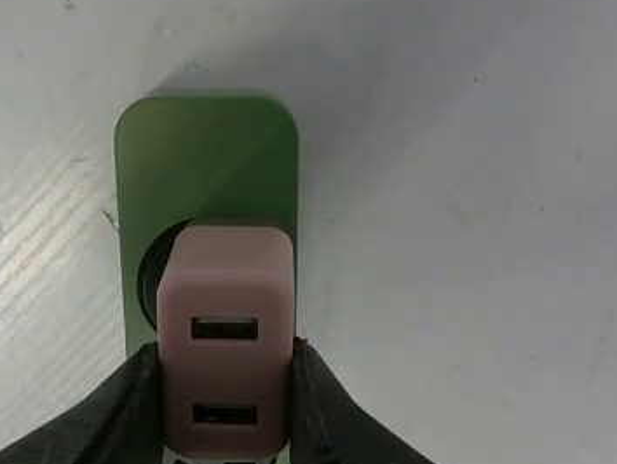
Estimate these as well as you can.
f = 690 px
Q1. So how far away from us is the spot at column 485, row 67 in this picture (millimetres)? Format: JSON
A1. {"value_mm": 197}

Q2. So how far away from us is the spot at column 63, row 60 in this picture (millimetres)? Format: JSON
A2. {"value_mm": 184}

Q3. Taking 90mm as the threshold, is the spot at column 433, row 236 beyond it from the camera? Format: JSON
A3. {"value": true}

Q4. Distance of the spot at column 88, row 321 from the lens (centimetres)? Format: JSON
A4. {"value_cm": 20.1}

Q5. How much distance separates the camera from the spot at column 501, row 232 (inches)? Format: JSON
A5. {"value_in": 8.2}

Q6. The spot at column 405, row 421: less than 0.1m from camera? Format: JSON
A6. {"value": false}

